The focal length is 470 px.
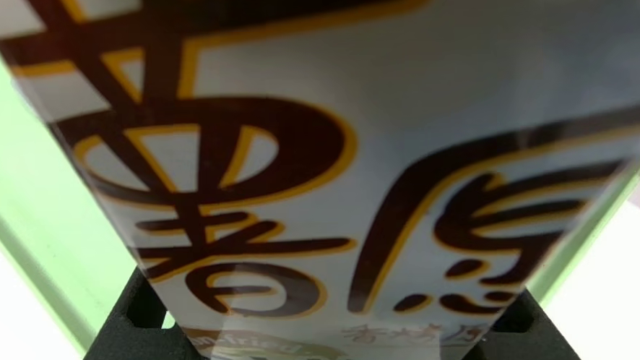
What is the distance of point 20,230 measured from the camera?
0.219 meters

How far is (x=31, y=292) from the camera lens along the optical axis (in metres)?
0.204

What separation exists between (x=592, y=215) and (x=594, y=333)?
55 mm

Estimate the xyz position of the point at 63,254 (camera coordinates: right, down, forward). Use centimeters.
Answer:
(-12.4, 3.6, 21.3)

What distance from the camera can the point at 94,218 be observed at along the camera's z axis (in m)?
0.224

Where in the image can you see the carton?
[310,157]

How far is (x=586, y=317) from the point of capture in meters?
0.206

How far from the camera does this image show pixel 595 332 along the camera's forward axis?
0.664 feet

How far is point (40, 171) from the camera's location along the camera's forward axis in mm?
238

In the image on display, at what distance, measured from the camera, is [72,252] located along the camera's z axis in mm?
214

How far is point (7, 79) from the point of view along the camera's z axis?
0.272 meters

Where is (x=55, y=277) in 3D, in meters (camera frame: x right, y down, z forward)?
(-0.125, 0.046, 0.207)
